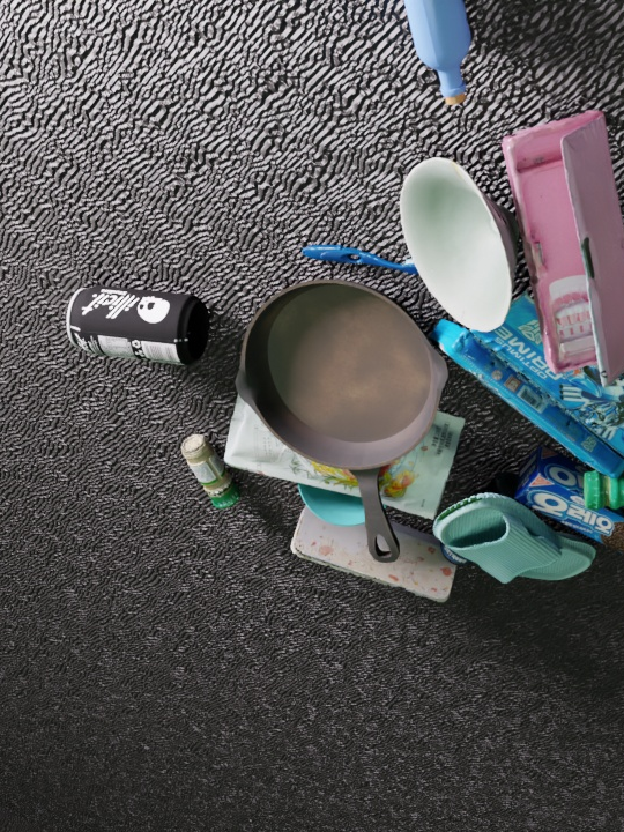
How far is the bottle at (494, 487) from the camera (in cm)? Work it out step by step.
Edge pixels: (512, 471), (450, 561)
Real span ≈ 13.8 cm
Span in pixels = √((512 - 450)² + (561 - 471)²) = 109 px
Focal length ≈ 1060 px
Distance = focal length × real span / span in pixels = 1060 × 13.8 / 109 = 134.2 cm
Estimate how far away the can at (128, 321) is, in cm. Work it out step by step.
Edge pixels: (65, 317), (209, 331)
Real span ≈ 16.6 cm
Span in pixels = √((209 - 65)² + (331 - 317)²) = 145 px
Distance = focal length × real span / span in pixels = 1060 × 16.6 / 145 = 121.4 cm
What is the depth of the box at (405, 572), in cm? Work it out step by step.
Edge pixels: (296, 524), (455, 576)
Real span ≈ 22.3 cm
Span in pixels = √((455 - 296)² + (576 - 524)²) = 167 px
Distance = focal length × real span / span in pixels = 1060 × 22.3 / 167 = 141.5 cm
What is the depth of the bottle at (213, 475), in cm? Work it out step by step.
Edge pixels: (188, 436), (231, 506)
Real span ≈ 11.0 cm
Span in pixels = √((231 - 188)² + (506 - 436)²) = 82 px
Distance = focal length × real span / span in pixels = 1060 × 11.0 / 82 = 142.2 cm
